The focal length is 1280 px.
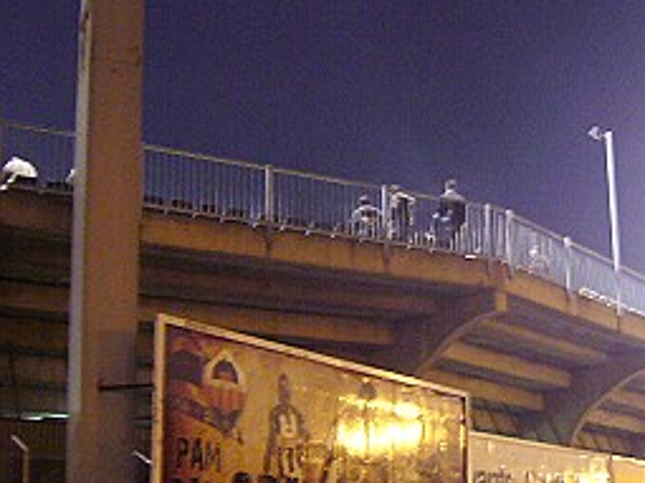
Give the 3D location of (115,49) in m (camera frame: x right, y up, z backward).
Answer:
(-2.99, 2.76, -18.95)

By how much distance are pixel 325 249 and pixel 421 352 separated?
4152 mm

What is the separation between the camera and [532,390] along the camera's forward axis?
32074 mm

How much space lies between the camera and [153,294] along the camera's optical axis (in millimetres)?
22436

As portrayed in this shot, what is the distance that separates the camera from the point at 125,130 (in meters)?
18.6

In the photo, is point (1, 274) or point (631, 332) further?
point (631, 332)

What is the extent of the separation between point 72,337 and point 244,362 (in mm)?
2397

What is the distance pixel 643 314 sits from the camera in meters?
30.2

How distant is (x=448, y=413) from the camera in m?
22.7

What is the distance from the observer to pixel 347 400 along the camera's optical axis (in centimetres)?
2007

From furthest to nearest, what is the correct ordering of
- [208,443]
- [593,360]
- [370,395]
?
[593,360]
[370,395]
[208,443]

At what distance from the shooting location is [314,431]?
63.0ft

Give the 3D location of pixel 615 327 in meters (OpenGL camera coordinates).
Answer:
(6.66, -1.95, -28.66)

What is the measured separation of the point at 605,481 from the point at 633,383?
807 centimetres

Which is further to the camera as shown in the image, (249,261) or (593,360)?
(593,360)

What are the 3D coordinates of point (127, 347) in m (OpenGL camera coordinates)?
(-2.72, -1.49, -17.95)

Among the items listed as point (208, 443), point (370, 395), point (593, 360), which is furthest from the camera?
point (593, 360)

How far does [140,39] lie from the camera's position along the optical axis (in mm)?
19314

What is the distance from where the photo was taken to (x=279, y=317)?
78.8 ft

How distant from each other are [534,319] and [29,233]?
1188cm

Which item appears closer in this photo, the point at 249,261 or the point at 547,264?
the point at 249,261

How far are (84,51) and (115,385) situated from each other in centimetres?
504

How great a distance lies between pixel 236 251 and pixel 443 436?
4.99 metres
